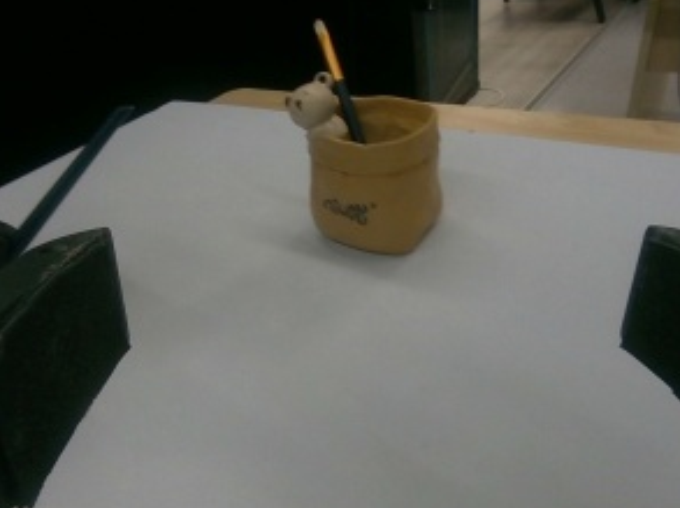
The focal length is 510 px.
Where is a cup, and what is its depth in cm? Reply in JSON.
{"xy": [374, 189], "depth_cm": 28.6}
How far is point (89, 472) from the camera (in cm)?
22.6
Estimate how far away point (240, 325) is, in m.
0.287
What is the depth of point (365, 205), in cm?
29.5
